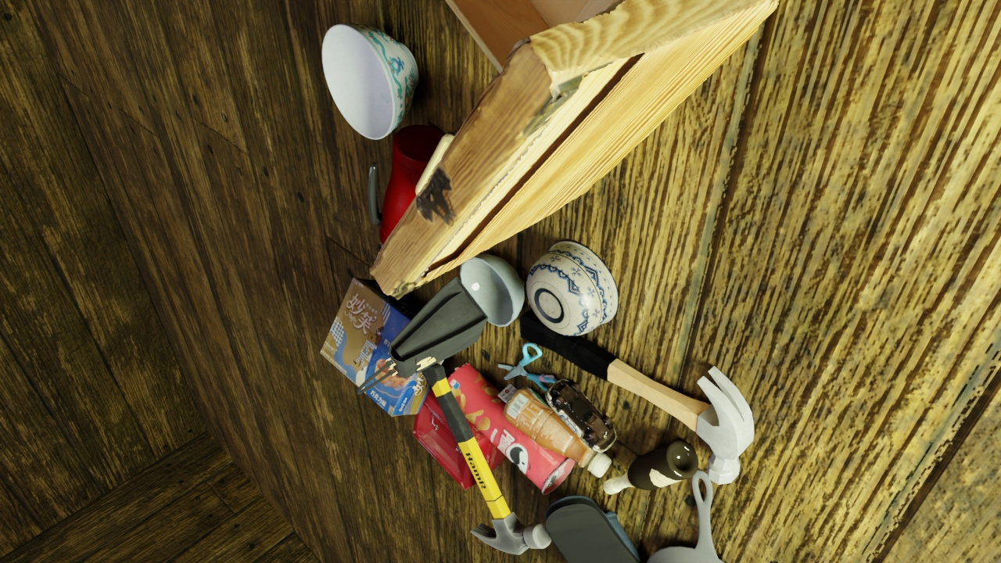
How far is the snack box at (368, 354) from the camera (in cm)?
121.5
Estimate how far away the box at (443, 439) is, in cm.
123.3
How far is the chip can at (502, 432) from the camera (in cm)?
111.8
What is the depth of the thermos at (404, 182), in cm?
98.4
